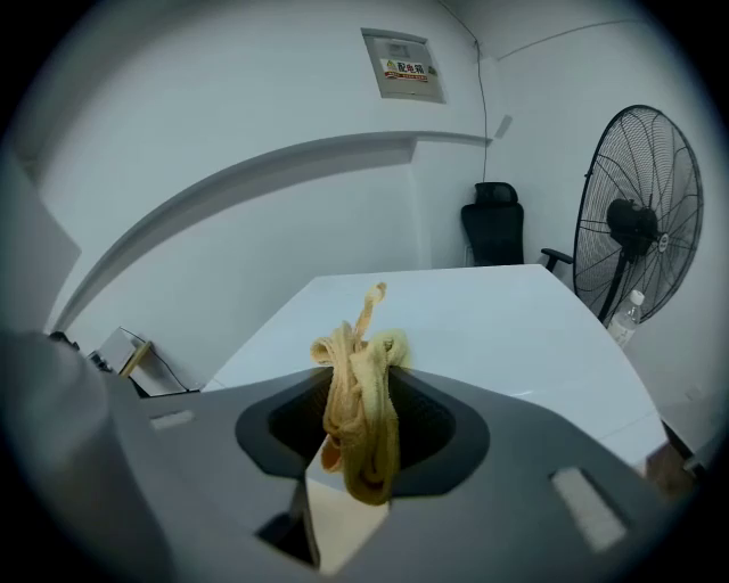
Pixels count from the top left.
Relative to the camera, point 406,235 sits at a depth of 1151 mm.
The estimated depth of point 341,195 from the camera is 944 mm.
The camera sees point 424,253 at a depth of 1198 mm.
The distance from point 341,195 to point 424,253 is 692 mm.
